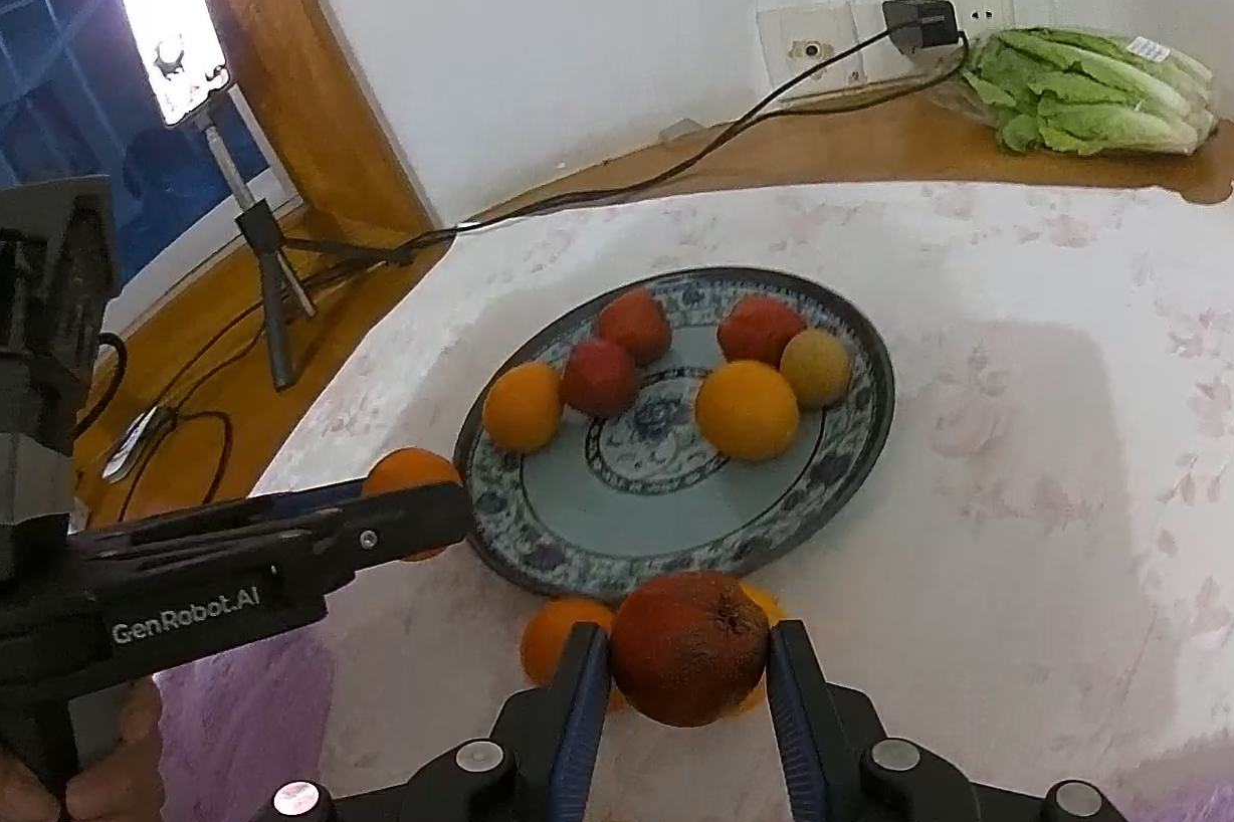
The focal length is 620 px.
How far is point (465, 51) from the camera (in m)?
0.401
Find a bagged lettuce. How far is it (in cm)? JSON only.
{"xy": [1055, 88], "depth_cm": 31.4}
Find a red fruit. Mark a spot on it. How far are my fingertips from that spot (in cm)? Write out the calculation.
Where the fingertips would meet: at (696, 653), depth ~ 12.9 cm
Red fruit: at (687, 637), depth ~ 11.0 cm
Forward = object depth - fingertip depth = 11.0 - 12.9 = -1.9 cm
Right of the fingertips ~ -0.2 cm
Down from the fingertips ~ -0.8 cm
Distance = sqrt(forward**2 + right**2 + down**2) = sqrt((-1.9)**2 + (-0.2)**2 + (-0.8)**2) = 2.1 cm
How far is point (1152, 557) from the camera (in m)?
0.157
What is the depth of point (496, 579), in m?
0.224
